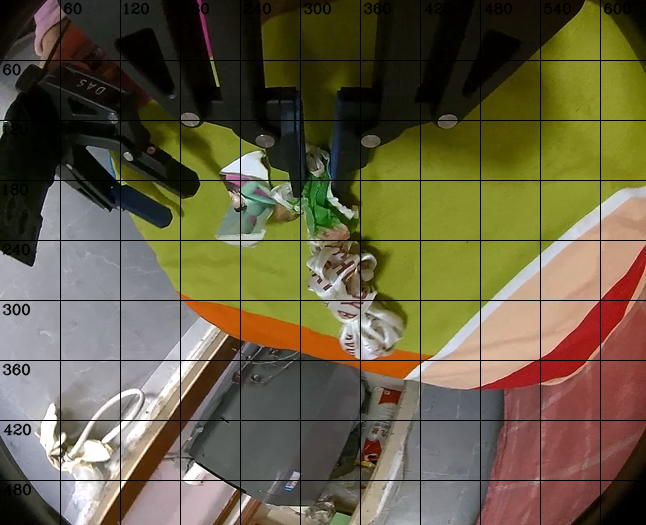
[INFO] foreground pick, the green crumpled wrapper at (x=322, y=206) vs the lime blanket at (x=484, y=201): The lime blanket.
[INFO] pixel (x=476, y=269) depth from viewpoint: 116 mm.
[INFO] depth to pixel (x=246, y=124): 70 mm.
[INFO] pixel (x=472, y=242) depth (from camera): 109 mm.
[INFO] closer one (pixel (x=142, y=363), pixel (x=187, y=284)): Pixel (x=187, y=284).
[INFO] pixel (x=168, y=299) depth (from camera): 795 mm.
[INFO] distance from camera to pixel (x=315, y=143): 115 mm.
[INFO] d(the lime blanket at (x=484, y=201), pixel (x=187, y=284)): 286 mm.
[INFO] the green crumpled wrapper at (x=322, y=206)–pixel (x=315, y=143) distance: 32 mm.
